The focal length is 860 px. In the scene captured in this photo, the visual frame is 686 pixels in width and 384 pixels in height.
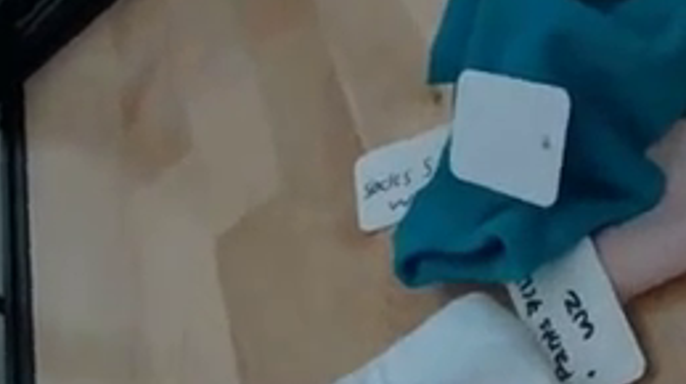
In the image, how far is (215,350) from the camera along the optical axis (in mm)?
381

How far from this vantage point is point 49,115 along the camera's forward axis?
578 millimetres

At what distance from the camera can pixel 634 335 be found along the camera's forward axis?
0.257 m

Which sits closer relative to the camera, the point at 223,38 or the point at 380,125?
the point at 380,125

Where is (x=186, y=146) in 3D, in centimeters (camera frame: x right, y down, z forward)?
(-7.5, -2.1, 46.7)

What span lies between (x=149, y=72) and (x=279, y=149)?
13.9 centimetres

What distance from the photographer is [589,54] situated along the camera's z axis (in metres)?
0.254

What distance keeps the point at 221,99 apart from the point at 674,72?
270 millimetres

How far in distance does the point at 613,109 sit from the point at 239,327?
19.2 centimetres

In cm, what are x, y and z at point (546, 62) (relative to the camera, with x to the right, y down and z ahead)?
(6.2, -3.9, 25.9)

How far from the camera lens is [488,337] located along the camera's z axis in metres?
0.268

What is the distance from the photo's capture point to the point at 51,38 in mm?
608

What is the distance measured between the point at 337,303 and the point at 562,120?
133 mm

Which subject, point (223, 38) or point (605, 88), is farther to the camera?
point (223, 38)

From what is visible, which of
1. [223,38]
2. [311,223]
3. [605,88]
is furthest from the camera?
[223,38]

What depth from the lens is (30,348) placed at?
47.1 centimetres

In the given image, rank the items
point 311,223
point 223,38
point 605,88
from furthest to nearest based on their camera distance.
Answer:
point 223,38
point 311,223
point 605,88

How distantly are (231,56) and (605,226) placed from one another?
0.880 feet

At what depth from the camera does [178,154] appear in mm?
468

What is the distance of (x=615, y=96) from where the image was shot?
25.7cm

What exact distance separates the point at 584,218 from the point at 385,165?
0.385 feet

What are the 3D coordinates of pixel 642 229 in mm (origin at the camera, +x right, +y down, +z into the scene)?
(93, 11, 259)

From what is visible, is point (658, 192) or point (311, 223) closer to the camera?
point (658, 192)
